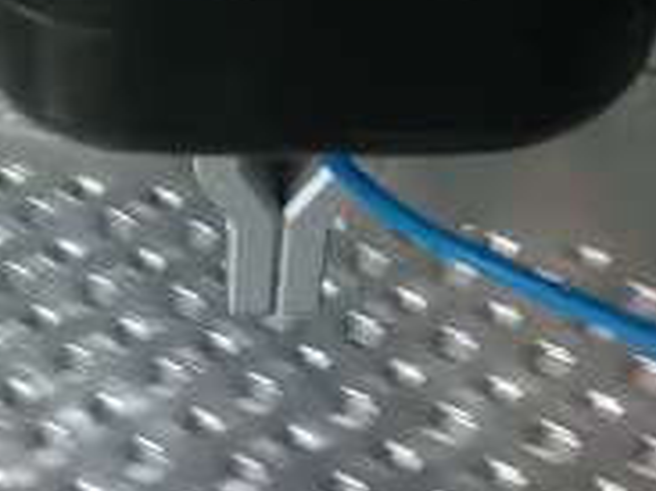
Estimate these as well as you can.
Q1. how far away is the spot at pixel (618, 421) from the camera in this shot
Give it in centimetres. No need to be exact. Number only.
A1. 23

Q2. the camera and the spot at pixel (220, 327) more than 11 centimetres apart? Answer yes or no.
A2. yes

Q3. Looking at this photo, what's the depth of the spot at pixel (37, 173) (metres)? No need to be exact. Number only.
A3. 0.27

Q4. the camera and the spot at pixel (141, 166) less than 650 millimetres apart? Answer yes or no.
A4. yes

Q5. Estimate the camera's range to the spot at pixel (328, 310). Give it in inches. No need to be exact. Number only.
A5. 10

